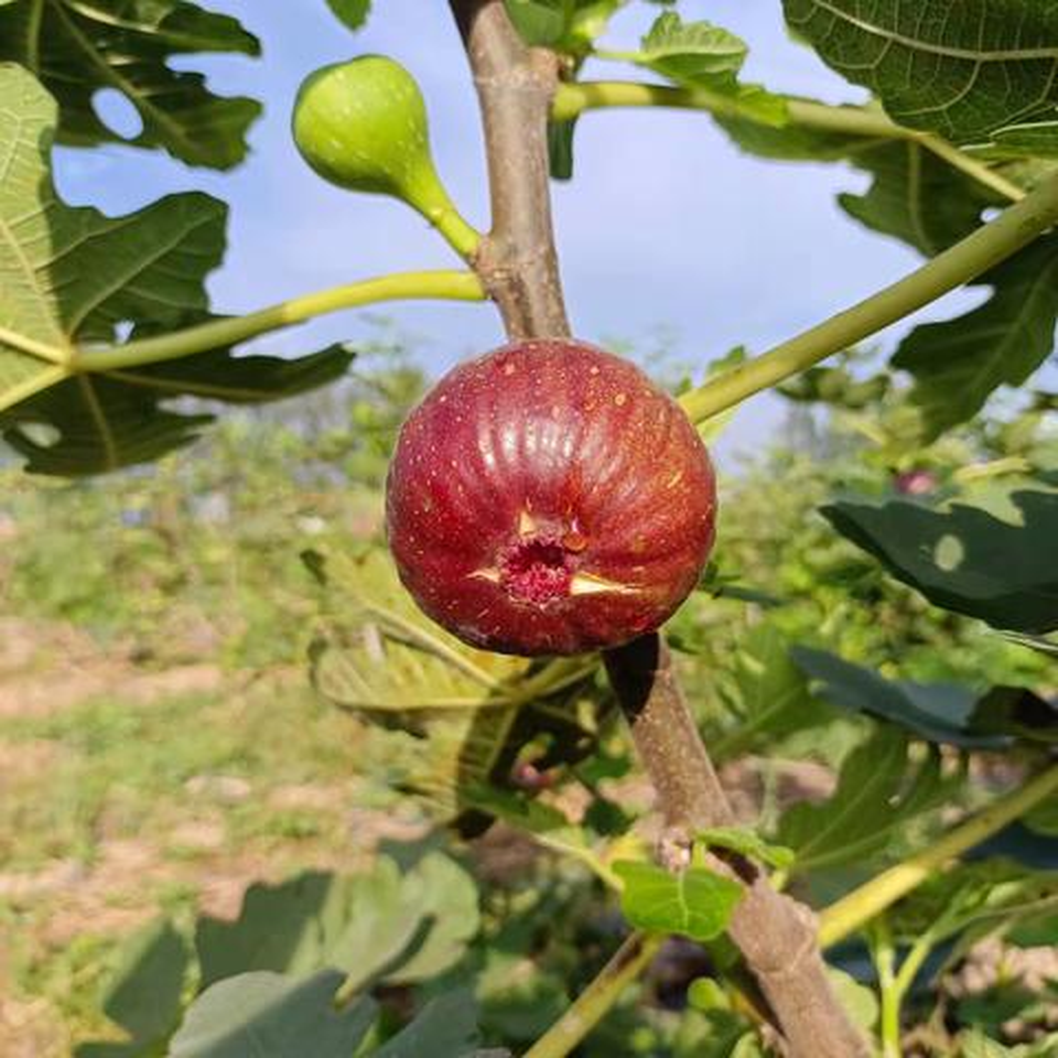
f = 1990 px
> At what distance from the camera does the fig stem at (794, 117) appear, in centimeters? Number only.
40.9
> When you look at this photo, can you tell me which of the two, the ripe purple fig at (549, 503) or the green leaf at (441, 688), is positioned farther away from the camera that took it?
green leaf
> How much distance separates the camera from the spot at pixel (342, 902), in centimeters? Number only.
50.4
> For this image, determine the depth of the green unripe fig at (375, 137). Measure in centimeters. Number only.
34.1
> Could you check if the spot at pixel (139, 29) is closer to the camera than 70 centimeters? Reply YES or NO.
YES
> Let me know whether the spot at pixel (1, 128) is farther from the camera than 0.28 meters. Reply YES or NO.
YES
